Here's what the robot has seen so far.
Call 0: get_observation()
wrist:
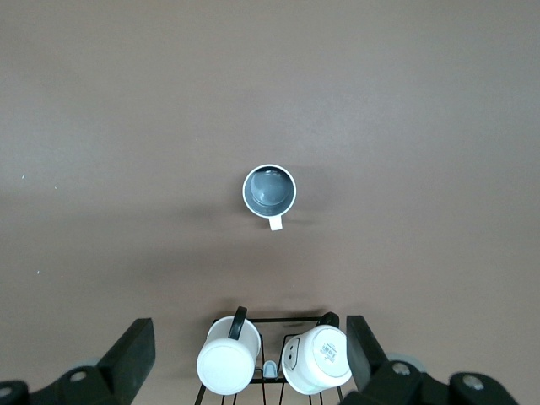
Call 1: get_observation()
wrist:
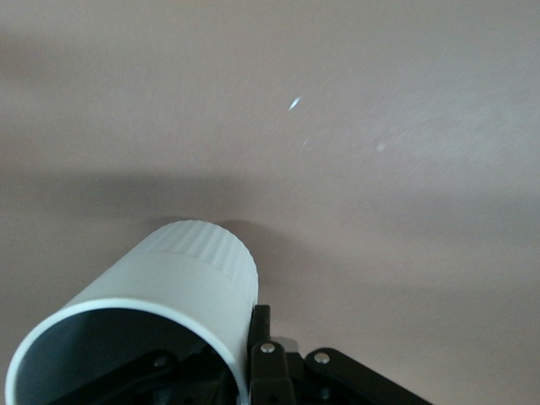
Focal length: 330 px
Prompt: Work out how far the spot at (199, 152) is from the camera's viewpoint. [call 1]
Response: 218 mm.

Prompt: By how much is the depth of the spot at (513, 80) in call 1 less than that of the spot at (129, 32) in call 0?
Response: 362 mm.

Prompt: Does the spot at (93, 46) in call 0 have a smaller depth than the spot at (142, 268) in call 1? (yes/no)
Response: No.

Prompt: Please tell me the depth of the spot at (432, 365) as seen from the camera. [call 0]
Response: 633 mm.

